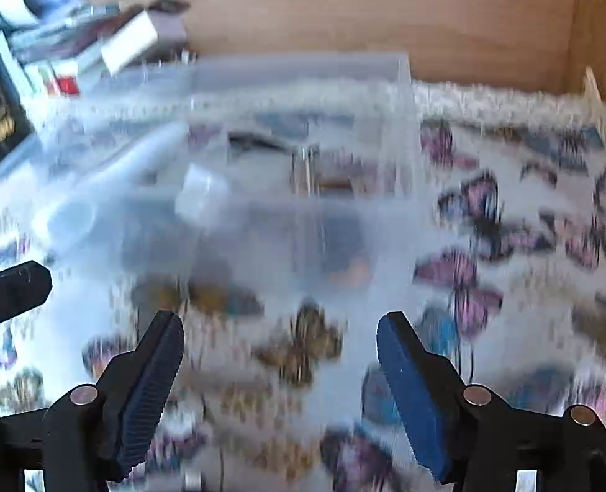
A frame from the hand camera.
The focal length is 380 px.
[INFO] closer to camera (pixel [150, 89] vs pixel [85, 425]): Pixel [85, 425].
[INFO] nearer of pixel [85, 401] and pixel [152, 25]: Pixel [85, 401].
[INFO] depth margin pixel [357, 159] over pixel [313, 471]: 5.5 in.
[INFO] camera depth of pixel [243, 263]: 7.8 in.
